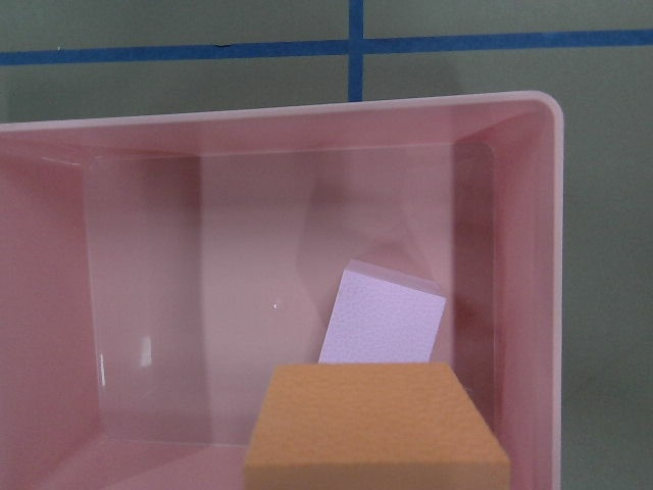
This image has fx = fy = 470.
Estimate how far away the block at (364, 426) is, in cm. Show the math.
Physical size ≈ 4.7 cm
Opposite edges: (255, 426), (487, 426)
Apparent size = 487 - 255 = 232 px
Distance = focal length · physical size / apparent size = 470 · 4.7 / 232 = 9.5 cm
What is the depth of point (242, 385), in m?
0.356
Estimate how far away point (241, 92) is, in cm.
33.8
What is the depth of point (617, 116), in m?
0.305
